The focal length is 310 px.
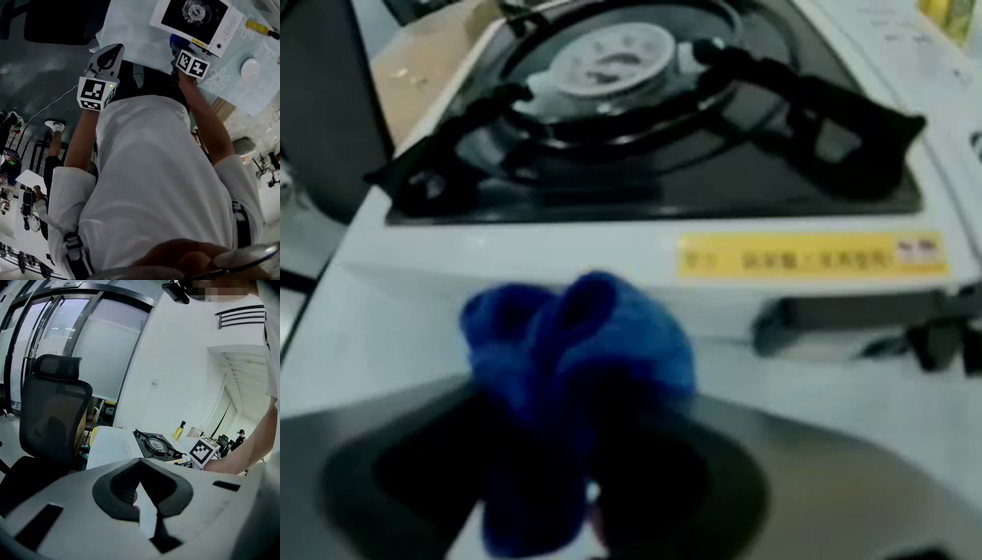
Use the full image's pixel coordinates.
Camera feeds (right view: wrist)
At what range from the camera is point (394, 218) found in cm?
11.8

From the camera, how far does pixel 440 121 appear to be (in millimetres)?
146

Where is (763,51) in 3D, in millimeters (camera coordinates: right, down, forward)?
(66, -98, 119)

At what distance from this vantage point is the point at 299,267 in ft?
4.466

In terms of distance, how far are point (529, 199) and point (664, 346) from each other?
69 millimetres

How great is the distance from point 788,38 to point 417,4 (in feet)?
5.185

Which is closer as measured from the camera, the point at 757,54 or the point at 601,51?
the point at 757,54

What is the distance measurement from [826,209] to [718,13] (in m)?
0.129

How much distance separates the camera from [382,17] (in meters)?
0.834

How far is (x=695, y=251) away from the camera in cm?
9.0

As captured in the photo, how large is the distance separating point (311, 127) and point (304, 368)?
1.760 ft

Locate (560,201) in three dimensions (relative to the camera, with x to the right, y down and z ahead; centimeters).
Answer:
(-2.4, -2.8, 10.5)

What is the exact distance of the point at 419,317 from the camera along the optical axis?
0.185 meters

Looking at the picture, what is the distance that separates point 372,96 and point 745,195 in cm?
53.3

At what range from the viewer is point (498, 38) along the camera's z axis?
18.1 centimetres

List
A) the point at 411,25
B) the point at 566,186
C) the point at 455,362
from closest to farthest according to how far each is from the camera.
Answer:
the point at 566,186, the point at 455,362, the point at 411,25

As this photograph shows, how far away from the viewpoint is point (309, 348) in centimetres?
18.6

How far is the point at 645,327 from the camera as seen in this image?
87 millimetres

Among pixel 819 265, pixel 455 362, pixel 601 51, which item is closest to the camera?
pixel 819 265

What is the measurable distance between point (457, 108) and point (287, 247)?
2.847 metres

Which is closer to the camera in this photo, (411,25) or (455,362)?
(455,362)

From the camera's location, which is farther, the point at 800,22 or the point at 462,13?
the point at 462,13

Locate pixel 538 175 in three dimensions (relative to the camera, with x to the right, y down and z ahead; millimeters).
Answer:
(-35, -41, 113)
